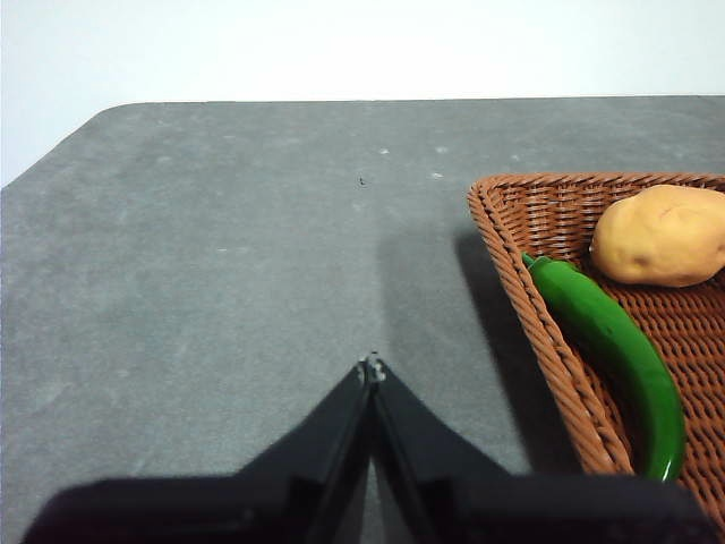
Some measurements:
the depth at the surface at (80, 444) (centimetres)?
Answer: Approx. 25.0 centimetres.
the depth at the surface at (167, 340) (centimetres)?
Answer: Approx. 31.0 centimetres.
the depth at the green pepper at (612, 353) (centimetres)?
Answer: Approx. 25.8 centimetres.
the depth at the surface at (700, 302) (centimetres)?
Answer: Approx. 32.4 centimetres.
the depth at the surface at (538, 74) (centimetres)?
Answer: Approx. 71.2 centimetres.
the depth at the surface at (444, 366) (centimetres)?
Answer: Approx. 29.5 centimetres.
